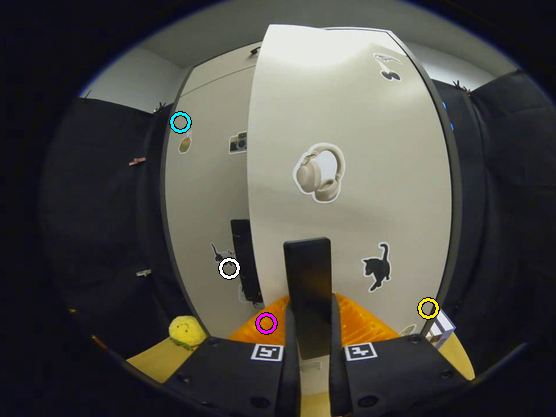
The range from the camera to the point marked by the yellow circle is 14.9 cm.
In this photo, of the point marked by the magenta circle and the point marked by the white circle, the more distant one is the point marked by the white circle.
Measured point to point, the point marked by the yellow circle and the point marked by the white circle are 31.0 cm apart.
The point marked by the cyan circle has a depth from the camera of 31.2 cm.
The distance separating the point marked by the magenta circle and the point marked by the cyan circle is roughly 40.8 cm.
